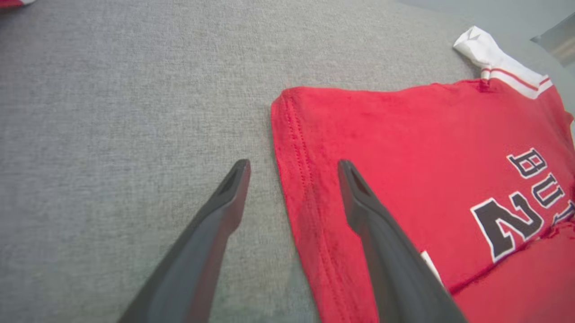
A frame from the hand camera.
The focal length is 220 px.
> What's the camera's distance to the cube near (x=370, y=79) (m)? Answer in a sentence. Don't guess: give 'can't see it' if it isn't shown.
can't see it
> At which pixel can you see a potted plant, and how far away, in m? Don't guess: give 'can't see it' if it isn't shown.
can't see it
